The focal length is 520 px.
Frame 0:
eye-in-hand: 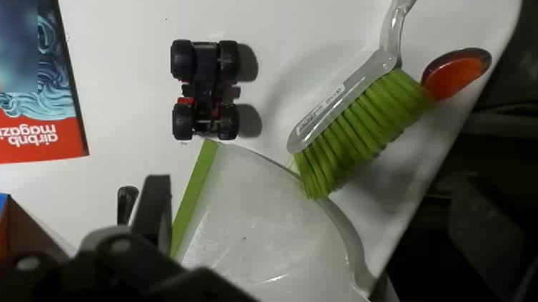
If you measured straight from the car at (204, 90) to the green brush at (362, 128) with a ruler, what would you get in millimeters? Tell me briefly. ~142 millimetres
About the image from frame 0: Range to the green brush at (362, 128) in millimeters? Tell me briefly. 465 millimetres, roughly.
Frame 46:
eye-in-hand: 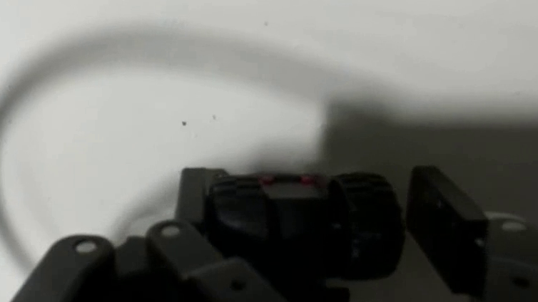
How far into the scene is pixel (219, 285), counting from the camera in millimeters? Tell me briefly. Roughly 94 millimetres from the viewpoint.
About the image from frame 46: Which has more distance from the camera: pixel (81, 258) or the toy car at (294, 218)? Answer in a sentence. I think the toy car at (294, 218).
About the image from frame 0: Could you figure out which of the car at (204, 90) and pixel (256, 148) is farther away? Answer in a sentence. Pixel (256, 148) is further away.
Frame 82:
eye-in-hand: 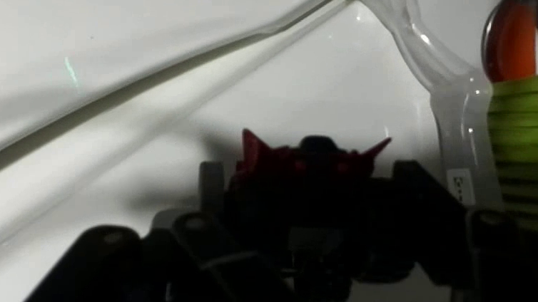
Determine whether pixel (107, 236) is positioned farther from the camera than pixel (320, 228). No
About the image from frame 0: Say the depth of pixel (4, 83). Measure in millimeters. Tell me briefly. Roughly 416 millimetres.
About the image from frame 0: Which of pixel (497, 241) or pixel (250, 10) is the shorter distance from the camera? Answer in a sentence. The closer one is pixel (497, 241).
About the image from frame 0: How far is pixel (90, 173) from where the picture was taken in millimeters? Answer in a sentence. The camera is 492 millimetres from pixel (90, 173).
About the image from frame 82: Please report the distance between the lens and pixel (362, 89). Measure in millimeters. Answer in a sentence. The depth is 276 millimetres.
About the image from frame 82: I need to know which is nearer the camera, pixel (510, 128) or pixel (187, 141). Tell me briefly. Pixel (187, 141), I think.
